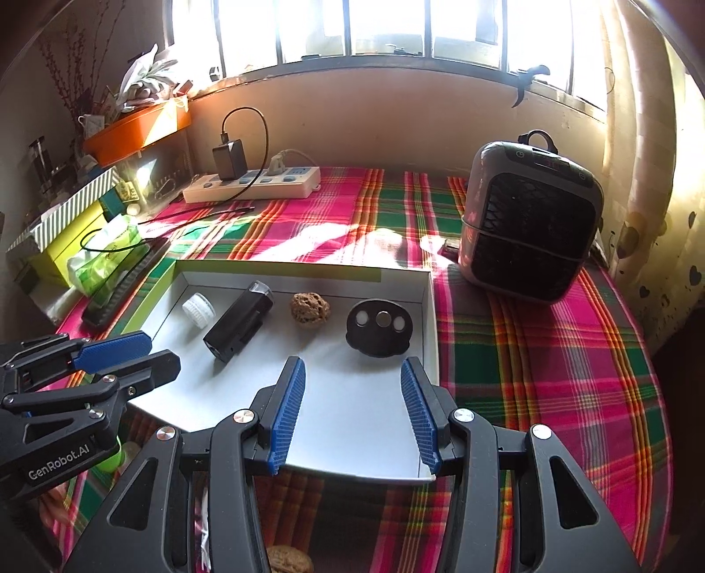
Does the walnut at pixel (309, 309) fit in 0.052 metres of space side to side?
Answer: Yep
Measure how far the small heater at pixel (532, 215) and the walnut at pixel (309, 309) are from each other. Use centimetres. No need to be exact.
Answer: The distance is about 18 centimetres.
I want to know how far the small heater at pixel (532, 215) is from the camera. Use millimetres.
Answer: I'd say 161 millimetres.
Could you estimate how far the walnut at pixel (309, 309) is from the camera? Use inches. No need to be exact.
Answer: The walnut at pixel (309, 309) sits about 7 inches away.
